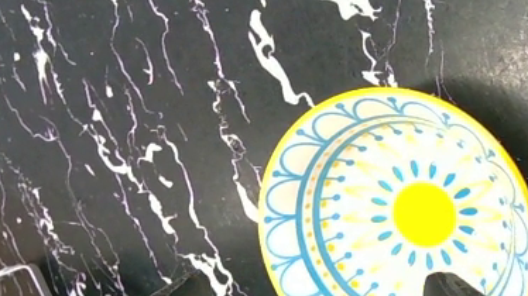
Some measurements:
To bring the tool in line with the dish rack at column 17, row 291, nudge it left.
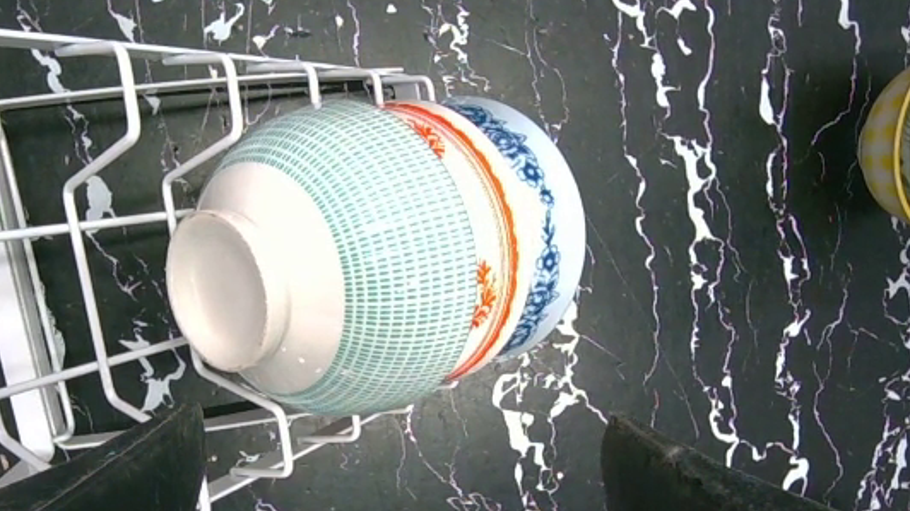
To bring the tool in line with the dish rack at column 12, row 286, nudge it left.
